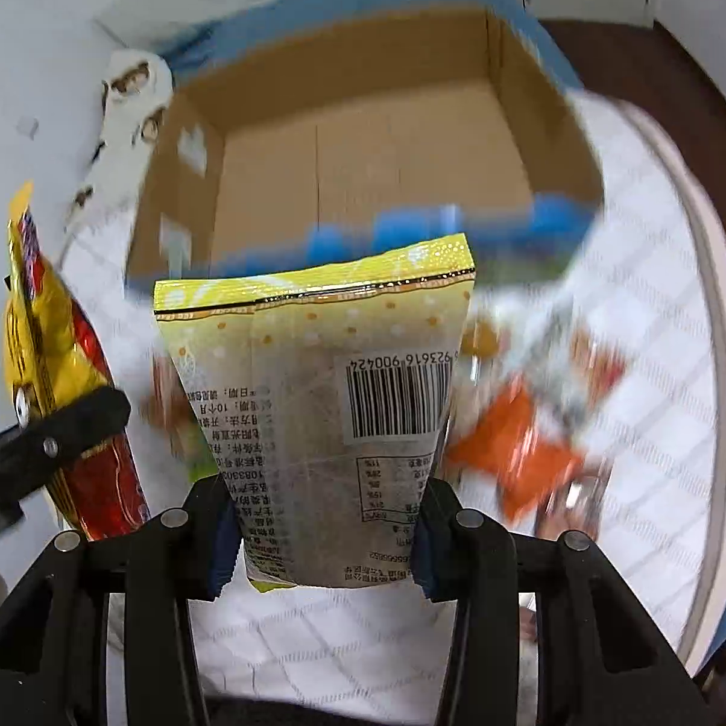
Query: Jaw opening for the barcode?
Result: 2.2 cm.
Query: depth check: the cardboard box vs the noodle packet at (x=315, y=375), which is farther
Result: The cardboard box.
